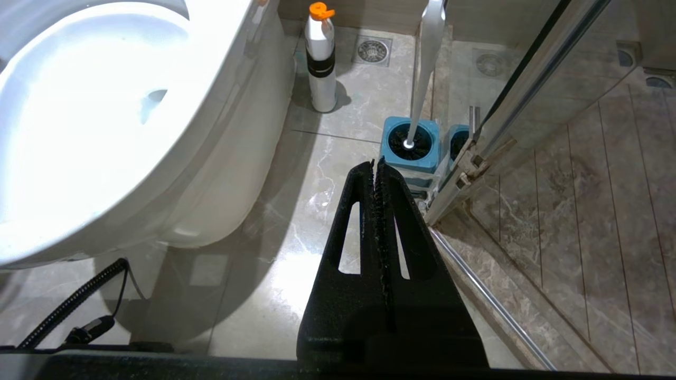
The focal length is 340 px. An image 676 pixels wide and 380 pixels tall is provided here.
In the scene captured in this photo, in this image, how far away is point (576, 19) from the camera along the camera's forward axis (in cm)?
24.1

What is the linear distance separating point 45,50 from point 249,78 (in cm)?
30.4

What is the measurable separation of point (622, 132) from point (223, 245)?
96.8cm

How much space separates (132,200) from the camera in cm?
34.0

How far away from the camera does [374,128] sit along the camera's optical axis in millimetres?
823

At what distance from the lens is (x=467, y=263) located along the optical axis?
0.652 m

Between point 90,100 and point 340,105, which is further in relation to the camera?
point 340,105

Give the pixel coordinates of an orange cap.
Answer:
[319,11]

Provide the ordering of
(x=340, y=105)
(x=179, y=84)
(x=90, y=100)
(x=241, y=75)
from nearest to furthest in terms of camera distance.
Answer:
(x=179, y=84) < (x=241, y=75) < (x=90, y=100) < (x=340, y=105)

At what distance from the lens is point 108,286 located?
2.260ft

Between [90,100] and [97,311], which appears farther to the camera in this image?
[97,311]

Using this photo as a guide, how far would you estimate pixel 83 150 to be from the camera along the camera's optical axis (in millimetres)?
512

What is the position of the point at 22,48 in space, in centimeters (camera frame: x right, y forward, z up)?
(-44.9, 47.9, 20.2)

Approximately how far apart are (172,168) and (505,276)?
0.598 m

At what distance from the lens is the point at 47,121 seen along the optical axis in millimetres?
494

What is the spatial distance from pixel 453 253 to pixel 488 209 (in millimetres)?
139

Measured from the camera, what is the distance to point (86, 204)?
0.322 meters

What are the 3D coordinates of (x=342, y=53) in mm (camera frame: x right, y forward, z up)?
(9, 910, 367)
